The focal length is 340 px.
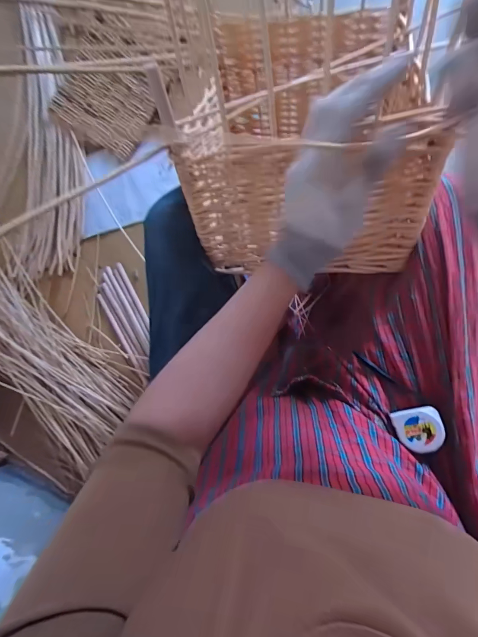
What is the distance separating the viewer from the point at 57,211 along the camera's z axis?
900 millimetres

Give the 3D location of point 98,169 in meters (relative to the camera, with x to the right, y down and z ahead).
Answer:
(-0.369, -0.391, 0.888)

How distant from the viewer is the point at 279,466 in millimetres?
353

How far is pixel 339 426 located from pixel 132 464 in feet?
0.81

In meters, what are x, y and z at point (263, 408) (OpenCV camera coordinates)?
(0.032, 0.118, 0.438)

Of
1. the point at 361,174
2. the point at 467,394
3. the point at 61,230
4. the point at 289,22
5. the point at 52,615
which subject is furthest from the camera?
the point at 61,230

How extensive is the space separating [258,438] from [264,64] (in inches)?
21.89

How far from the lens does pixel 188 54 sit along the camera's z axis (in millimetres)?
869

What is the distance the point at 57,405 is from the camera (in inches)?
33.01

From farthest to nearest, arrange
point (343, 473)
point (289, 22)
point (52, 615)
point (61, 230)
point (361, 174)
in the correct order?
point (61, 230)
point (289, 22)
point (343, 473)
point (361, 174)
point (52, 615)

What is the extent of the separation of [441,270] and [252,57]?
0.43 meters

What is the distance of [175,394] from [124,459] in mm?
67

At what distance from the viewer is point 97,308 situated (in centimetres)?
90.1

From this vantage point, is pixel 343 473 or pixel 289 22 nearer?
pixel 343 473

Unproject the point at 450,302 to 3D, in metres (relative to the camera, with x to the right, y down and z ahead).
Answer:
(0.249, -0.019, 0.395)

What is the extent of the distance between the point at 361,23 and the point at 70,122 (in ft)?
2.44

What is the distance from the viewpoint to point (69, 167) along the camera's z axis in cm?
90.8

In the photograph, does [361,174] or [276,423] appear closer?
[361,174]

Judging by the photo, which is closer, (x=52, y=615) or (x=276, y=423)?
(x=52, y=615)

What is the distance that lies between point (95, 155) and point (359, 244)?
2.556ft

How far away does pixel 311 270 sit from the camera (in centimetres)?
30.2

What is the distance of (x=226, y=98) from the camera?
0.57m

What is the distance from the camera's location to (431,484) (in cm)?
36.9
